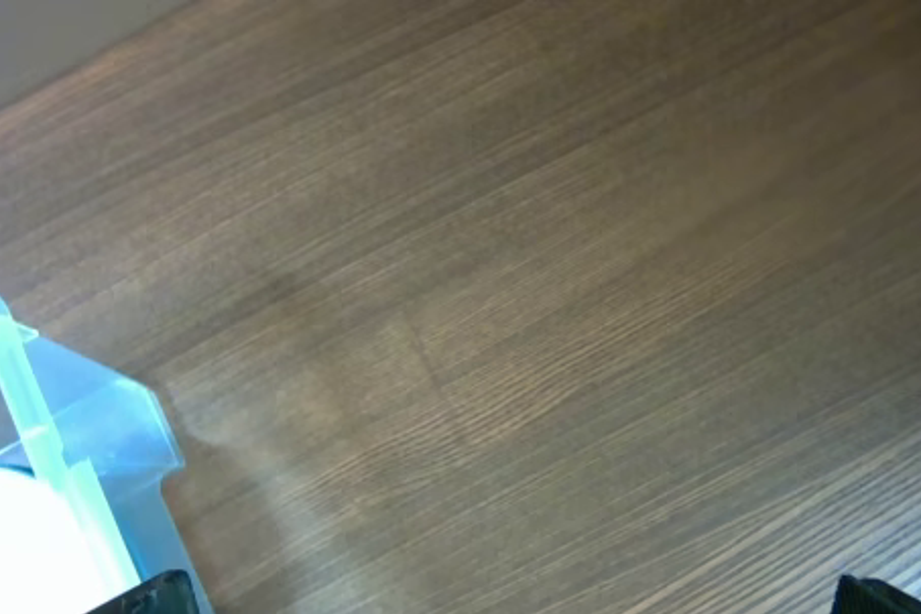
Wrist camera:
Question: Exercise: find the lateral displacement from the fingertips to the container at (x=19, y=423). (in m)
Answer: Left 0.215 metres.

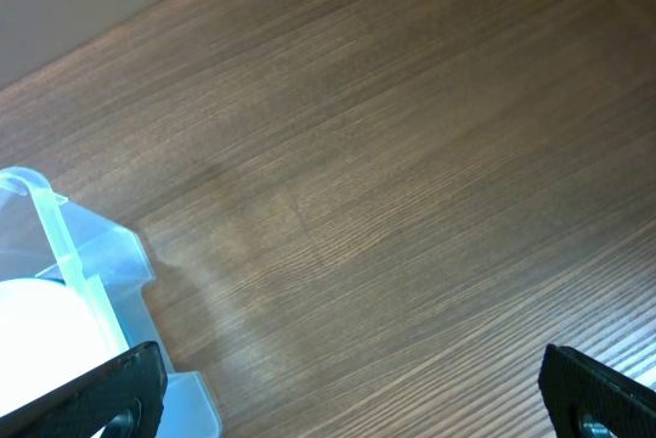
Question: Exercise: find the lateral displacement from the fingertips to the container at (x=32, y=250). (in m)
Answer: Left 0.309 metres.

